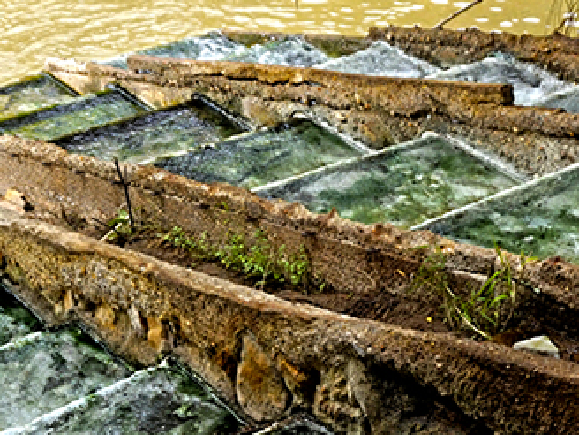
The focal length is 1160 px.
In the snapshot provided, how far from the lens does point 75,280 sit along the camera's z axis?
420 cm

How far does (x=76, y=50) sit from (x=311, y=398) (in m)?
7.08

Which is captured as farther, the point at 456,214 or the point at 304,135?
the point at 304,135

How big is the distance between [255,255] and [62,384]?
31.1 inches

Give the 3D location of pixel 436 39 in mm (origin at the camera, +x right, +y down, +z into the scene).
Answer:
(786, -955, 6538)

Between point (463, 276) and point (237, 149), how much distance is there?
217 cm

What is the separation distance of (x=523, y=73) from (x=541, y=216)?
1861mm

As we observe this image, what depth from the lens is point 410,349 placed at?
9.59ft

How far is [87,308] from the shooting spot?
4185 mm

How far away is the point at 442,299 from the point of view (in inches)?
132

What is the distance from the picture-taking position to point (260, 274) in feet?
12.8

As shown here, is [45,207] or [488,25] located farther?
[488,25]

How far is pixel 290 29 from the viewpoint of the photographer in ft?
32.6

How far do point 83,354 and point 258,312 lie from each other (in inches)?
37.1

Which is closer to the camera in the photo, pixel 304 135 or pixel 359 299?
pixel 359 299

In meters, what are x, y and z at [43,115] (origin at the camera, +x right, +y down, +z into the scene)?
(-1.34, -0.56, 6.29)

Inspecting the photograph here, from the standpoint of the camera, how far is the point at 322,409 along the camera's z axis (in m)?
3.21

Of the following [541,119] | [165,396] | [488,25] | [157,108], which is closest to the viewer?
[165,396]

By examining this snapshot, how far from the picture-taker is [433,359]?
286cm

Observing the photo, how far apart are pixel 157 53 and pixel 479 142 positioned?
2.83 meters

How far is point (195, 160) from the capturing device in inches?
206

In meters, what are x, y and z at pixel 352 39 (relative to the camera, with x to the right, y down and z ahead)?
(0.36, -1.05, 7.13)

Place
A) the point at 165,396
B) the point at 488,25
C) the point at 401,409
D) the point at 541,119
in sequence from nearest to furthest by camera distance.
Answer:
the point at 401,409, the point at 165,396, the point at 541,119, the point at 488,25
